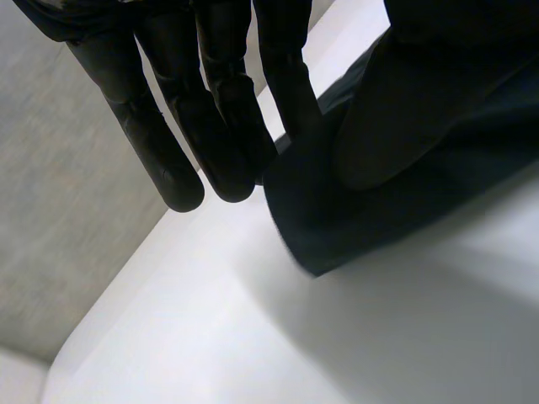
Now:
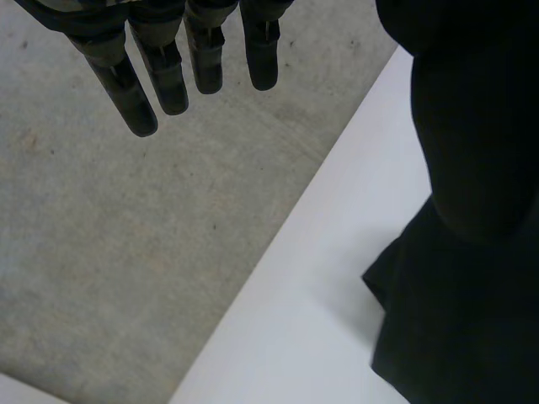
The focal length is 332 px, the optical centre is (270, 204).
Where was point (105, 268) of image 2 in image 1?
[0, 180]
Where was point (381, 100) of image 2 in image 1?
[317, 40]
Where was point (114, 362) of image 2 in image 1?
[8, 287]
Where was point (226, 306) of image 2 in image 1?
[143, 234]
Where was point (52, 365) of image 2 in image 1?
out of view
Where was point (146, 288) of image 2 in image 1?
[52, 207]
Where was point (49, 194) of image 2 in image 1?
out of view
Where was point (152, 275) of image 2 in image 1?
[60, 193]
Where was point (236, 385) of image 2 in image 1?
[151, 292]
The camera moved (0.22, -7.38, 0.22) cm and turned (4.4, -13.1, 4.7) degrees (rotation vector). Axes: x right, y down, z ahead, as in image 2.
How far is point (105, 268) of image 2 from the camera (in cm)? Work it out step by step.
Match in image 1: (0, 180)
Lens distortion: small
With the camera's turn undone = (0, 180) rotated by (-4.4, 13.1, -4.7) degrees = (108, 223)
Disparity in y = 223 − 268 = -45 px
Pixels from centre = 223 − 204 = 19 px
Depth = (focal length × move down − pixels from centre × move ahead) ÷ disparity = (332 × (-7.38) − 19 × 0.22) ÷ (-45) = (-2450.16 − 4.18) ÷ (-45) = -2454.34 ÷ (-45) = 54.5 cm
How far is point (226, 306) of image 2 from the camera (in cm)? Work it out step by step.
Match in image 1: (143, 234)
Lens distortion: small
With the camera's turn undone = (143, 234) rotated by (-4.4, 13.1, -4.7) degrees = (227, 264)
Disparity in y = 264 − 306 = -42 px
Pixels from centre = 264 − 204 = 60 px
Depth = (focal length × move down − pixels from centre × move ahead) ÷ disparity = (332 × (-7.38) − 60 × 0.22) ÷ (-42) = (-2450.16 − 13.2) ÷ (-42) = -2463.36 ÷ (-42) = 58.7 cm
